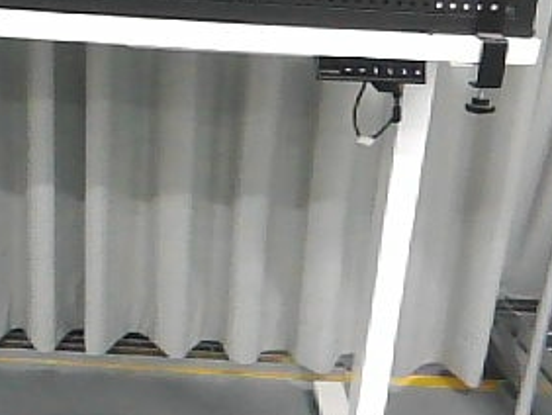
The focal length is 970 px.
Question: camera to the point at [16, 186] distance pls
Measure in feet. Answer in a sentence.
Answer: I'd estimate 6.2 feet.

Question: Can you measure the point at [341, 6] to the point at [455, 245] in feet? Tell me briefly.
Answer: ~3.2 feet

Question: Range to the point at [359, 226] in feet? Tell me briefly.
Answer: Estimated at 6.5 feet.

